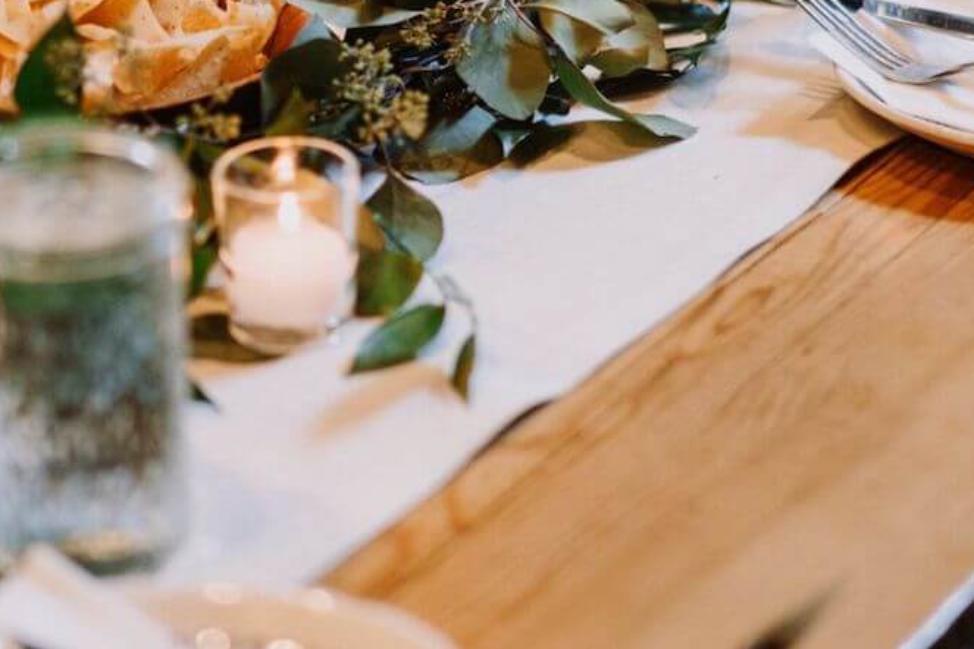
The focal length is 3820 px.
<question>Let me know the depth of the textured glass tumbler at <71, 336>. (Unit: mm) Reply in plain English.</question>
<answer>The textured glass tumbler at <71, 336> sits 1060 mm from the camera.</answer>
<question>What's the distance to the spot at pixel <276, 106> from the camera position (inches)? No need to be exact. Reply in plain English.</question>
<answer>The camera is separated from the spot at pixel <276, 106> by 53 in.</answer>
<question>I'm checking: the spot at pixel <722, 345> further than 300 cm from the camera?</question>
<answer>No.</answer>
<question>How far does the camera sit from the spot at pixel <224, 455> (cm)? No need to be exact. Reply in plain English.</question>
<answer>The depth of the spot at pixel <224, 455> is 118 cm.</answer>
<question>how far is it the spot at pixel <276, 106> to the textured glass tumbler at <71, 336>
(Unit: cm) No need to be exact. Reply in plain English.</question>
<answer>The Euclidean distance from the spot at pixel <276, 106> to the textured glass tumbler at <71, 336> measures 29 cm.</answer>
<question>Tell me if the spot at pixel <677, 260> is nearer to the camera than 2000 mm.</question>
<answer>Yes.</answer>
